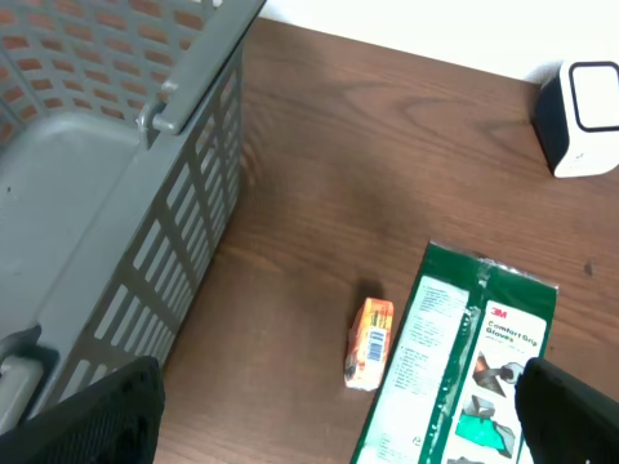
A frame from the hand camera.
How far across, left or right, is the package at (x=369, y=337) from the jaws? Use cm. Format: JSON Use signs: + is right.
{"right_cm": 3.0}
if the hand moves 27 cm straight ahead, does it still fall short of the package at (x=369, y=337)
Format: JSON
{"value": false}
